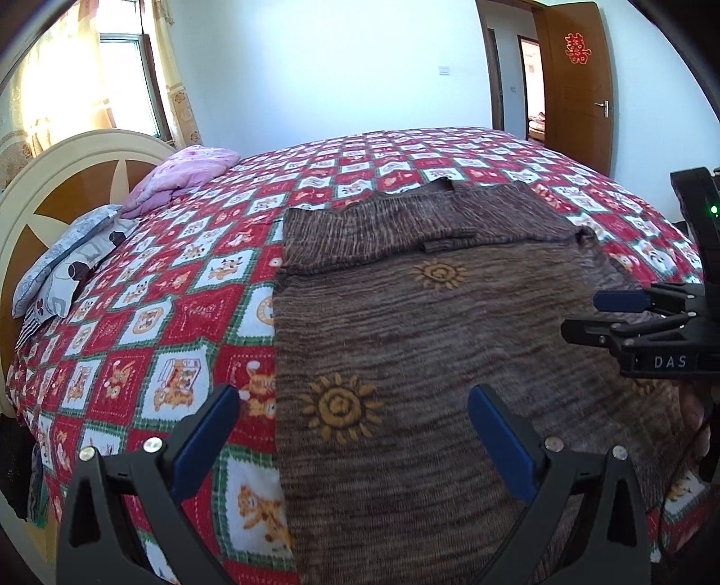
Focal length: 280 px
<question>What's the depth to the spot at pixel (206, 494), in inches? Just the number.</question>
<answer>5.4</answer>
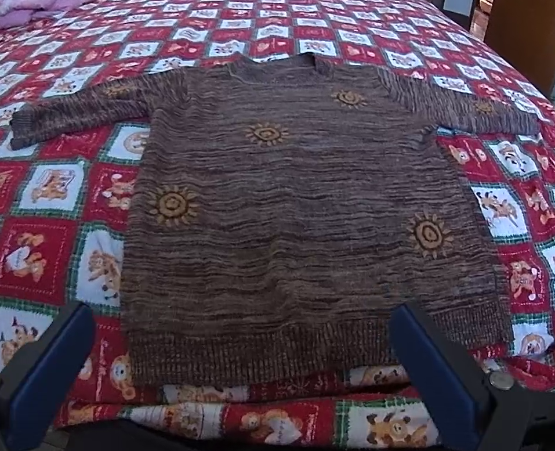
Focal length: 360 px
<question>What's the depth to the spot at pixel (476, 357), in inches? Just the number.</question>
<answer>11.3</answer>
